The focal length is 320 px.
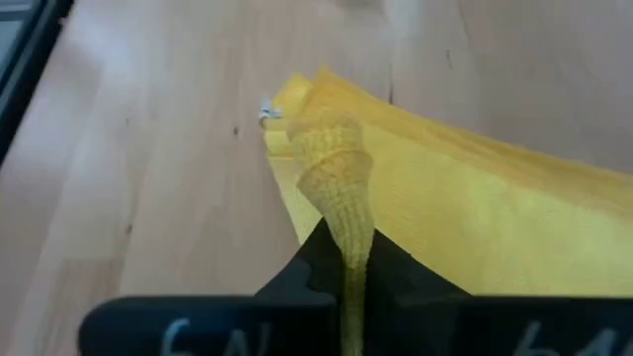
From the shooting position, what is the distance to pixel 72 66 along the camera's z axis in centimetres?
22.0

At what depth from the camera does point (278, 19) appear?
0.716 feet

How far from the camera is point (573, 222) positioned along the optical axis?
0.471 feet

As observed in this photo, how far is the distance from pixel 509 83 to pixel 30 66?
31.6 centimetres

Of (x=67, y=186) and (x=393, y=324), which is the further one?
(x=67, y=186)

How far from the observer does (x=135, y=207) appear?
6.78 inches

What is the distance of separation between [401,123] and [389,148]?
17 mm

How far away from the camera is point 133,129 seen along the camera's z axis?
0.634 ft

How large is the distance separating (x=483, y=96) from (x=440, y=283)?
0.491ft

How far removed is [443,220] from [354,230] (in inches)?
3.12

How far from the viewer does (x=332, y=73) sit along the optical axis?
0.636 feet

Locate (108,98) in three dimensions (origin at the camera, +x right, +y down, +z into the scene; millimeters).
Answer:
(-133, -51, 206)

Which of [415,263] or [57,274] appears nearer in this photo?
[415,263]

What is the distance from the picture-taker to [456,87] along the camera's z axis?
7.17 inches

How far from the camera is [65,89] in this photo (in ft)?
0.698

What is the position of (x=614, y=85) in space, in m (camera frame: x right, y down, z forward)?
(0.165, -0.050, 0.173)

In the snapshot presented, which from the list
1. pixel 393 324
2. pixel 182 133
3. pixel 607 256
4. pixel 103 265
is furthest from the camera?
pixel 182 133

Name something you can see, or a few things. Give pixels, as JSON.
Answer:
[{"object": "yellow towel", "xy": [340, 188]}]
